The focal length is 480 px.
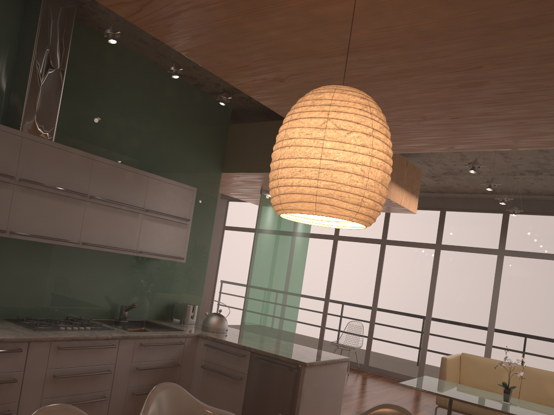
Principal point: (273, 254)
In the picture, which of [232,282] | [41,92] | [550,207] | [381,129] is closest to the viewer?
[381,129]

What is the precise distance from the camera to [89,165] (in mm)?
3764

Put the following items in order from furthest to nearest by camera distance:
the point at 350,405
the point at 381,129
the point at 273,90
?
the point at 350,405
the point at 273,90
the point at 381,129

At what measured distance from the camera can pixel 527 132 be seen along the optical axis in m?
3.33

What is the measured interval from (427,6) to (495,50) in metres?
0.50

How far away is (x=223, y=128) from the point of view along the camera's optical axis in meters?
5.48

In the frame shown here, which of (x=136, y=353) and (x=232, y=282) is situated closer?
(x=136, y=353)

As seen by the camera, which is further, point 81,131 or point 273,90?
point 81,131

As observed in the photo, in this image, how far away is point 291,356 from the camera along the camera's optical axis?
396 cm

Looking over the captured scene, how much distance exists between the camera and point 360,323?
905 cm

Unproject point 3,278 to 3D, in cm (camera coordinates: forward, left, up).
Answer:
(369, 209, -19)

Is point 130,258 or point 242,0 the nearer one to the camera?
point 242,0

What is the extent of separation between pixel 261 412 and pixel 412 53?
2.90 metres

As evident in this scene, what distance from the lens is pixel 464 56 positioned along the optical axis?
242 centimetres

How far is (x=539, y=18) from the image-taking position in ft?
6.62

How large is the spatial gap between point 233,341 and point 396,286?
5167 millimetres

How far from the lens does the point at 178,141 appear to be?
496 centimetres

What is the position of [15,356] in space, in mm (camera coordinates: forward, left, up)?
(3121, 1688, -671)

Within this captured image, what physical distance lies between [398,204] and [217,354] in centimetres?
297

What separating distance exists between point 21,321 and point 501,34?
11.9ft

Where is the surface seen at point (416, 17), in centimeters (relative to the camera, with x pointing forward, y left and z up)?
(214, -64, 106)

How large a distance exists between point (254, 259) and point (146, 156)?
2.12 meters

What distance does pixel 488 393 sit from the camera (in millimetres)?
5464
